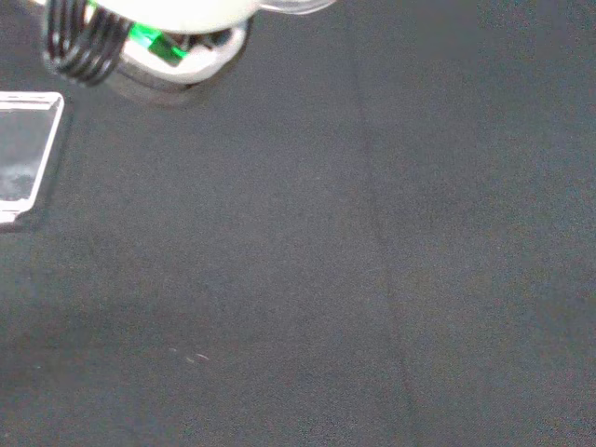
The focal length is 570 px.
What depth would a depth sensor at the camera report for the surface at [520, 165]?
[A] 0.262 meters
[B] 0.370 meters
B
The surface at [291, 159]: less than 0.7 meters from camera?
[A] Yes
[B] No
A
What is the depth value of the surface at [138, 248]?
[A] 0.445 meters
[B] 0.157 meters
[C] 0.314 meters
[D] 0.222 meters
C
In this picture, how far from the camera is the surface at [506, 221]?
[A] 0.341 meters
[B] 0.048 meters
[C] 0.093 meters
[D] 0.178 meters
A
Estimate the camera's range to the surface at [169, 125].
[A] 0.374 meters
[B] 0.205 meters
A
